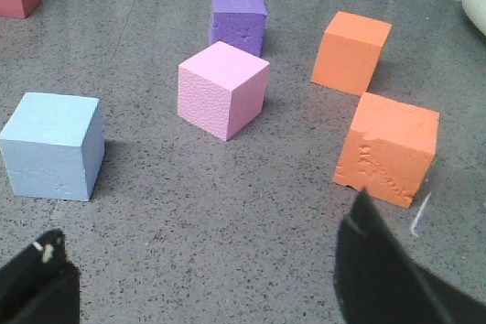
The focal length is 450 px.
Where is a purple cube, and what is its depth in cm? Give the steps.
Location: (238, 13)
Endpoints: (211, 21), (265, 24)
Size in pixels = √((265 - 211)² + (24 - 21)²) = 54 px
Actual size ≈ 6.1 cm
Distance = focal length · actual size / size in pixels = 450 · 6.1 / 54 = 50.8 cm
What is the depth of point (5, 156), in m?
0.332
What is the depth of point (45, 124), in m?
0.335
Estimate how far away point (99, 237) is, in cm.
33.4
